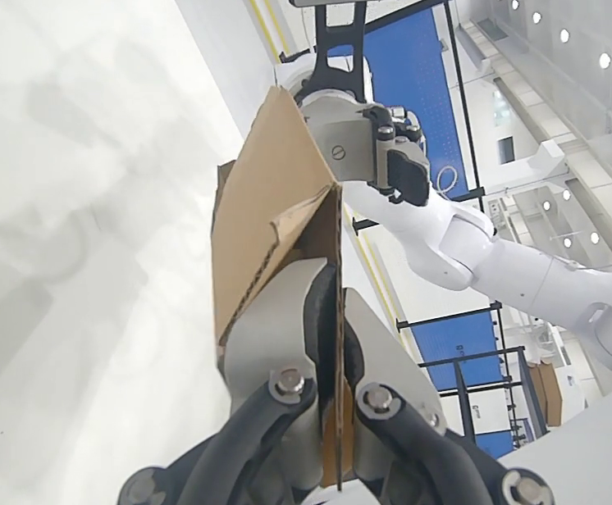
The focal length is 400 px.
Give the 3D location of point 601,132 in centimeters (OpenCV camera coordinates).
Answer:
(392.3, -162.5, 496.2)

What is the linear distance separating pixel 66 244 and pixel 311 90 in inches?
8.49

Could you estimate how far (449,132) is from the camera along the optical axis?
9.640 ft

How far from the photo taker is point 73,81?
1.165ft

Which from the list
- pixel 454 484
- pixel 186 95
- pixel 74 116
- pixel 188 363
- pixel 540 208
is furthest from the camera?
pixel 540 208

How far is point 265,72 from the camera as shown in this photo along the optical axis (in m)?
2.64

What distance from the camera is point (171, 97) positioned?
49.1 cm

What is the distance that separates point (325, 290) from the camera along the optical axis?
0.12 m

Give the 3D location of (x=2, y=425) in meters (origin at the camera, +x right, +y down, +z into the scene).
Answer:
(-0.180, 0.102, 0.228)

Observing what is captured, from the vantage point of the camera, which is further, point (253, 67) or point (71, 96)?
point (253, 67)

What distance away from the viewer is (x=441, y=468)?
6.7cm

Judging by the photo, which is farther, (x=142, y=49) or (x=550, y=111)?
(x=550, y=111)

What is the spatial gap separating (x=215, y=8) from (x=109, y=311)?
7.417 feet

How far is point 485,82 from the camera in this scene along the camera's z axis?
19.654 feet

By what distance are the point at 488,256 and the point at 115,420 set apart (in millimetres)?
454

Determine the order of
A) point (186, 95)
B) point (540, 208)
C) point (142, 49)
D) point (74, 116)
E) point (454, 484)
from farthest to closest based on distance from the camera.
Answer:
point (540, 208), point (186, 95), point (142, 49), point (74, 116), point (454, 484)

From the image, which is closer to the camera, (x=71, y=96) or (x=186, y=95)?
(x=71, y=96)

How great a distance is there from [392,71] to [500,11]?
16.444ft

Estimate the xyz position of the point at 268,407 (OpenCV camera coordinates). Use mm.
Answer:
(-8, 33, 82)

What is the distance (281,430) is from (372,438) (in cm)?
2.0

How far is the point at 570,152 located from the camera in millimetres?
5303

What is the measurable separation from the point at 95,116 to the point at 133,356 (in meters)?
0.21

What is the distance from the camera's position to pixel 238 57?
2.27 metres
